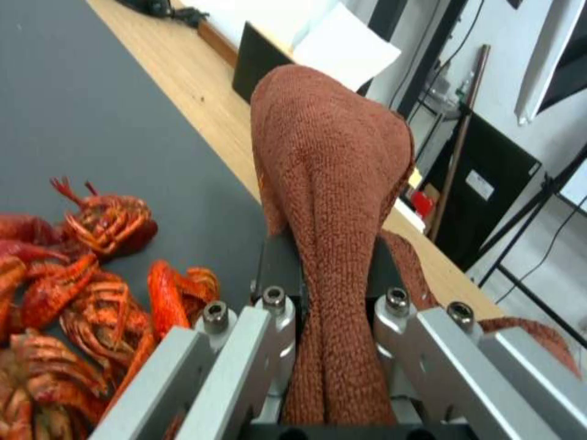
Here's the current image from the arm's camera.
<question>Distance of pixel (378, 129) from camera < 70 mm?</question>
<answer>no</answer>
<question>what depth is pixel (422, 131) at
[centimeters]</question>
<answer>148.0</answer>
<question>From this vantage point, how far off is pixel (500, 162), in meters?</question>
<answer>2.163</answer>
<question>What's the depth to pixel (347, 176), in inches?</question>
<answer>4.6</answer>
